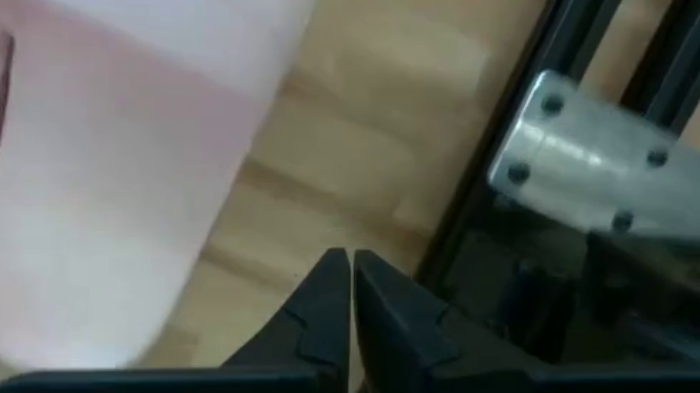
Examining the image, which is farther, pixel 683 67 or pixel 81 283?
pixel 683 67

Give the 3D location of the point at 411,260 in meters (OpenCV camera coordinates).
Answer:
(0.029, 0.031, 0.226)

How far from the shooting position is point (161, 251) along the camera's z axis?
0.607 feet

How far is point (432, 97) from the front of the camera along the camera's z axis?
21.2 centimetres

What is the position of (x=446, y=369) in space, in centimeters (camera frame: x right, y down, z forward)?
(1.2, 2.2, 5.9)

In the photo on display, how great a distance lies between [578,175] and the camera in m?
0.203

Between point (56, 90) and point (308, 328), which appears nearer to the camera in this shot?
point (308, 328)

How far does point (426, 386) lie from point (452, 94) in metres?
0.171

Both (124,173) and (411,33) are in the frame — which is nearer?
(124,173)

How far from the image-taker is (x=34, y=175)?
6.61 inches

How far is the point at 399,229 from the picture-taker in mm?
222

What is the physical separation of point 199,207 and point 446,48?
128 mm

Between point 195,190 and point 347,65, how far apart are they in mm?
85

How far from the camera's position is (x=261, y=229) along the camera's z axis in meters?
0.211

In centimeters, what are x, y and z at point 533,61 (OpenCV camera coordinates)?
(7.8, -5.8, 20.3)

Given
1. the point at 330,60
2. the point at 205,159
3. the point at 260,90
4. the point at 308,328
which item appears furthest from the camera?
the point at 330,60

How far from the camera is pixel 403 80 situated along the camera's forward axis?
8.19 inches

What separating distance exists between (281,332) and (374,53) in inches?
6.37

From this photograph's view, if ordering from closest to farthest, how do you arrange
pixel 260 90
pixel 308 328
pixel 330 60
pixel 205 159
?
pixel 308 328
pixel 260 90
pixel 205 159
pixel 330 60

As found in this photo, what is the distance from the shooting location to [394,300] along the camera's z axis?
0.261ft

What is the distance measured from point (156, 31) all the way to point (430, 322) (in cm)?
11.4

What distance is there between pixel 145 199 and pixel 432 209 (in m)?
0.128

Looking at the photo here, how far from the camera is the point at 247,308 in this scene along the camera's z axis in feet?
0.715
